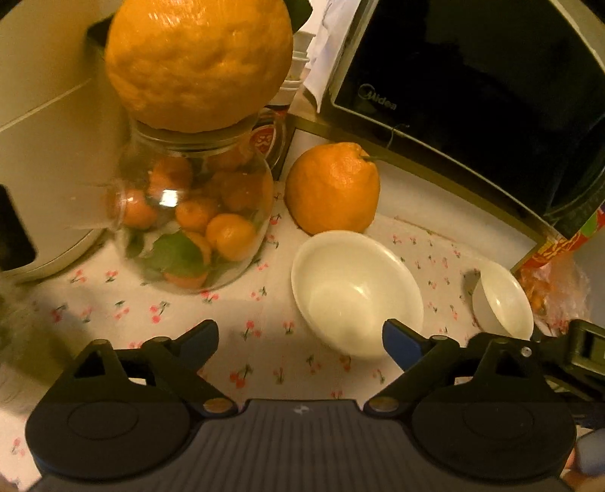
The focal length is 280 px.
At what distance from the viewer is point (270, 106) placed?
222 millimetres

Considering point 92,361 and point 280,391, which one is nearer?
point 92,361

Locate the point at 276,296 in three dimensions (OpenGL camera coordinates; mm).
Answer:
(-19, -32, -230)

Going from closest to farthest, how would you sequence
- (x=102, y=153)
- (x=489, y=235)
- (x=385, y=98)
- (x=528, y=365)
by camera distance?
(x=528, y=365)
(x=102, y=153)
(x=385, y=98)
(x=489, y=235)

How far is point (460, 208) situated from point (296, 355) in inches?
12.47

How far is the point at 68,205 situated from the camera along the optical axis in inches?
5.49

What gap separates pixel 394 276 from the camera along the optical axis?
0.24m

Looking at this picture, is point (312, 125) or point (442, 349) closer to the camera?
point (442, 349)

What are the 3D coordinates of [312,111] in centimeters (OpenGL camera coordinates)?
(1.6, 17.8, -31.2)

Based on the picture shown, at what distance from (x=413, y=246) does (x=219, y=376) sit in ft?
0.90

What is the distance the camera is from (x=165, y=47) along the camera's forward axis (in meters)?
0.07

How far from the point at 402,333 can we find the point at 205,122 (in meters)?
0.13

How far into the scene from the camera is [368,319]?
24.7 cm

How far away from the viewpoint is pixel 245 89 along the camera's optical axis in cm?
10.1

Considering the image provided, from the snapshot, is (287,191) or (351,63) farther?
(287,191)

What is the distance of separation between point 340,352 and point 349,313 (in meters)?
0.04

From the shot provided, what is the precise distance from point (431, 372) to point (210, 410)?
6.2cm

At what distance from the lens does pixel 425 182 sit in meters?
0.34

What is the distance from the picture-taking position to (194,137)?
0.13 meters

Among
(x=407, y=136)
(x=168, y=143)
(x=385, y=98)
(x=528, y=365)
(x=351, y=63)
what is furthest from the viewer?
(x=407, y=136)

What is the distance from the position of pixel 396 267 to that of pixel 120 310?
0.23 m

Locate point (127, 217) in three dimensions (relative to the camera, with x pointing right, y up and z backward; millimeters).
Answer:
(-108, 25, -150)

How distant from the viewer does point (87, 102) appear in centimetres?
12.1
